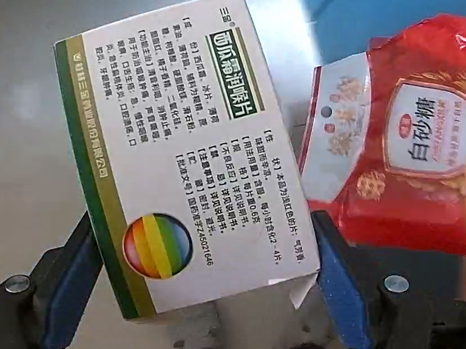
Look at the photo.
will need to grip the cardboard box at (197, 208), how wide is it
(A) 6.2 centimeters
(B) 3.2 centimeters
(A) 6.2 centimeters
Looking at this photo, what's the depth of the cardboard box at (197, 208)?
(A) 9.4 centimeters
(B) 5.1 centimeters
(A) 9.4 centimeters
